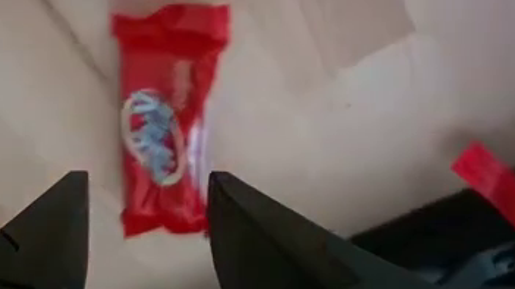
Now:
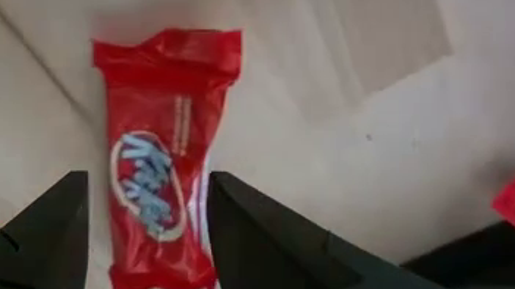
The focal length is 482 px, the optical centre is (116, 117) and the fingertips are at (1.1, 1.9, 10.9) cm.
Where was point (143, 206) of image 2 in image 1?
[149, 155]
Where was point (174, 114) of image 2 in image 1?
[175, 74]
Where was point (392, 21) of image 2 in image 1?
[362, 4]
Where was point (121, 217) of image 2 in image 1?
[130, 164]
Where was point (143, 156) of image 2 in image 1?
[150, 110]
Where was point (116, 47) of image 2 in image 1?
[129, 19]
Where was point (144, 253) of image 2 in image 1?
[150, 196]
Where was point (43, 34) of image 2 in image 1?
[70, 8]
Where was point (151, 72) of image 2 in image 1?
[157, 40]
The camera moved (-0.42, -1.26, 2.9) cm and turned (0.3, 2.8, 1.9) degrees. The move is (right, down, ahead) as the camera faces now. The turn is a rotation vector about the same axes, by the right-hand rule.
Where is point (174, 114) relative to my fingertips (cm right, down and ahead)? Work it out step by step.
Match in image 1: (175, 74)
Lens distortion: small
Corrected for the turn = (175, 74) rotated by (-0.3, -2.8, -1.9) degrees = (150, 75)
Parallax in y = 75 − 114 = -39 px
Pixels from centre = 75 − 117 = -42 px
Depth = (focal length × move down − pixels from centre × move ahead) ÷ parallax = (482 × (-1.26) − (-42) × 2.9) ÷ (-39) = (-607.32 − (-121.8)) ÷ (-39) = -485.52 ÷ (-39) = 12.4 cm
Right of the camera = (x − centre x) × depth ÷ focal length = (174 − 116) × 12.4 ÷ 482 = 1.5 cm
Down from the camera = (y − centre y) × depth ÷ focal length = (114 − 117) × 12.4 ÷ 482 = -0.1 cm
From the fingertips = (right, down, depth) − fingertips = (1.5, -0.1, 12.4) − (1.1, 1.9, 10.9) = (0.4, -2.0, 1.5) cm
Between the fingers? no
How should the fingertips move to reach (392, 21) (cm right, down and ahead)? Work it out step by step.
Match in image 1: (362, 4)
Lens distortion: small
Corrected for the turn = (362, 4) rotated by (-0.3, -2.8, -1.9) degrees = (329, 2)
Parallax in x = 329 − 392 = -63 px
Pixels from centre = 329 − 116 = 213 px
Depth = (focal length × move right − pixels from centre × move ahead) ÷ parallax = (482 × (-0.42) − 213 × 2.9) ÷ (-63) = (-202.44 − 617.7) ÷ (-63) = -820.14 ÷ (-63) = 13.0 cm
Right of the camera = (x − centre x) × depth ÷ focal length = (392 − 116) × 13.0 ÷ 482 = 7.4 cm
Down from the camera = (y − centre y) × depth ÷ focal length = (21 − 117) × 13.0 ÷ 482 = -2.6 cm
From the fingertips = (right, down, depth) − fingertips = (7.4, -2.6, 13.0) − (1.1, 1.9, 10.9) = (6.3, -4.5, 2.1) cm
Between the fingers? no
